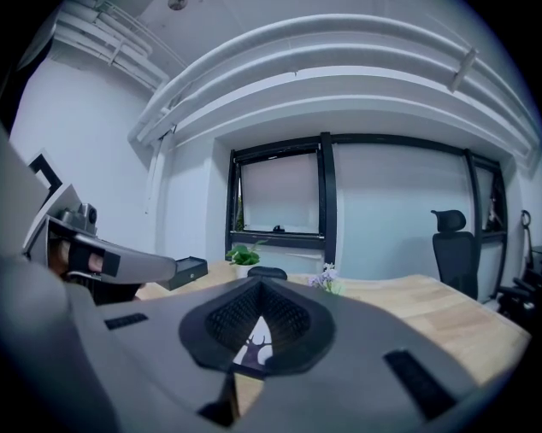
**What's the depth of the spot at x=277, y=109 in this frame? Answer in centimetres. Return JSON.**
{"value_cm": 80.4}

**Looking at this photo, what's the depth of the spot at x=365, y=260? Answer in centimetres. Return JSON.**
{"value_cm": 87.4}

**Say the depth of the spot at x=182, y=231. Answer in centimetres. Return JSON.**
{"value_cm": 105.0}

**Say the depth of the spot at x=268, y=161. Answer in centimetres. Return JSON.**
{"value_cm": 119.5}

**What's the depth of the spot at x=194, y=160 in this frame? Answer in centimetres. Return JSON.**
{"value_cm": 105.9}

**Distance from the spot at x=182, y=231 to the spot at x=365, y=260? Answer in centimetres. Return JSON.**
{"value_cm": 159.3}

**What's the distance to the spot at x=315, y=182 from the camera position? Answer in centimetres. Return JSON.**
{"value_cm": 108.1}

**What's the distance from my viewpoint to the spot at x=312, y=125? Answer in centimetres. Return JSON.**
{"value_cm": 85.3}

